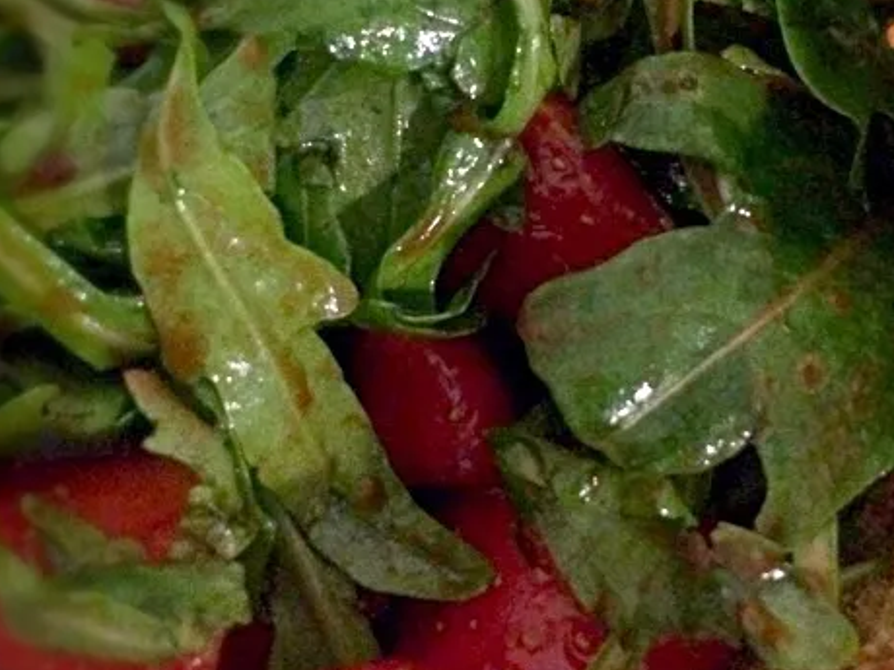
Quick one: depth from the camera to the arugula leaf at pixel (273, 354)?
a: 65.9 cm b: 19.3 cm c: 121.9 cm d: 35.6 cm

b

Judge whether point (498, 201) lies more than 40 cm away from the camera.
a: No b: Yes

a

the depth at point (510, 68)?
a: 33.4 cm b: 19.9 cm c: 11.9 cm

b

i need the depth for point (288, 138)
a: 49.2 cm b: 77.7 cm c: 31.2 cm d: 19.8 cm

d

